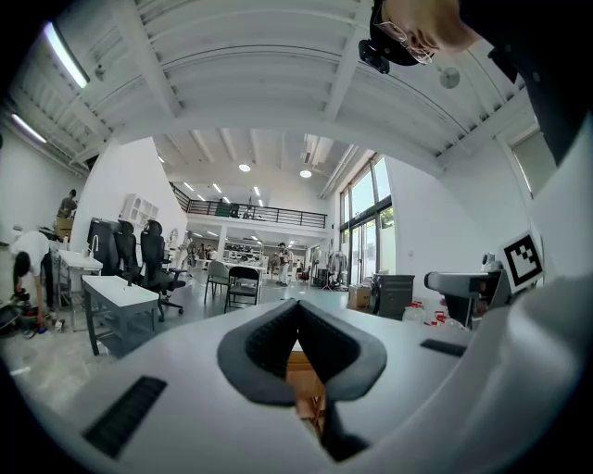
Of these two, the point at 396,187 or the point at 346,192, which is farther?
the point at 346,192

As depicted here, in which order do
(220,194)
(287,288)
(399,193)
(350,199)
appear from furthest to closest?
(220,194)
(350,199)
(287,288)
(399,193)

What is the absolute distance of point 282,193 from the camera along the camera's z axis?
267.68 inches

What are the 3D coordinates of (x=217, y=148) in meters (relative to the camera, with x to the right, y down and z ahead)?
(-3.718, -4.060, 5.494)

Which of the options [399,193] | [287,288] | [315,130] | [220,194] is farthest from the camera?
[220,194]

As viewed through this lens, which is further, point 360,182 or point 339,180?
point 339,180

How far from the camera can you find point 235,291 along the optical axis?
1813mm

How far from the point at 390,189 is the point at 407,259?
62.50 inches

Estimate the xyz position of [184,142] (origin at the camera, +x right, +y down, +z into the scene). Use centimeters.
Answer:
(-500.0, -416.1, 461.6)

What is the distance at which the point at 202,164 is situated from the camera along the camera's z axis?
20.266 feet

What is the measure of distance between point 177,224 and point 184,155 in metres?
4.22

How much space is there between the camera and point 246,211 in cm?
656.4

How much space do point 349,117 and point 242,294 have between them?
8.536 ft

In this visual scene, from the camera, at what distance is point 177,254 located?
12.019 ft

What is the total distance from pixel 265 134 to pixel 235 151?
1.91 meters

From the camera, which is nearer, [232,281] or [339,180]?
[232,281]

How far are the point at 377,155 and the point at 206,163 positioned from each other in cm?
783.8

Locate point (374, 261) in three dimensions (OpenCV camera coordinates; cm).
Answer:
(215.7, 74.9, 351.3)

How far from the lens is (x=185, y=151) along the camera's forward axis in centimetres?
516.7

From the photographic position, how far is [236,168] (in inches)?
255.95

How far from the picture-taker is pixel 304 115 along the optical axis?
1179 mm

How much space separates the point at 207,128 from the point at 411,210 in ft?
11.21

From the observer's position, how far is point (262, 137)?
194.93 inches
